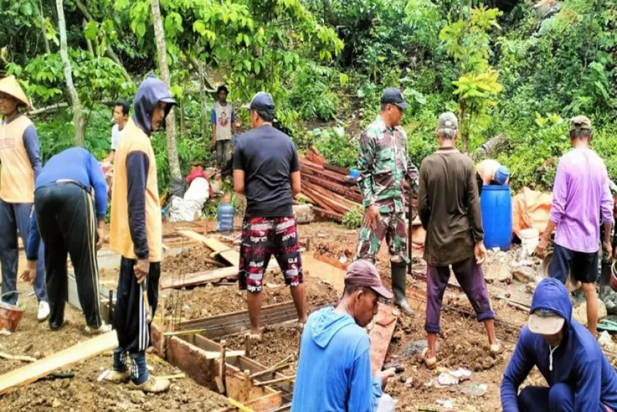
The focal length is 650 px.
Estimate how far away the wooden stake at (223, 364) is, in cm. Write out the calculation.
Opposite edges: (222, 339), (222, 394)
True span: about 38.4 cm
Span in pixels = 394 - 339 = 55 px
Depth = focal length * true span / span in pixels = 650 * 38.4 / 55 = 453.8 cm
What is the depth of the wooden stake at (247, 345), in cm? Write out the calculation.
Opposite edges: (248, 334), (246, 356)
True span: about 17.6 cm
Span in pixels = sqrt((248 - 246)^2 + (356 - 334)^2) = 22 px
Depth = focal length * true span / span in pixels = 650 * 17.6 / 22 = 520.0 cm
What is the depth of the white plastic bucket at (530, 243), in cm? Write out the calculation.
Opposite edges: (529, 228), (529, 255)
True span: about 37.4 cm
Span in pixels = 255 - 228 = 27 px
Depth = focal length * true span / span in pixels = 650 * 37.4 / 27 = 900.4 cm
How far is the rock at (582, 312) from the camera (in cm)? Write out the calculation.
Opposite edges: (573, 318), (604, 304)
True span: about 32.9 cm
Span in pixels = sqrt((604 - 573)^2 + (318 - 304)^2) = 34 px
Depth = focal length * true span / span in pixels = 650 * 32.9 / 34 = 629.0 cm
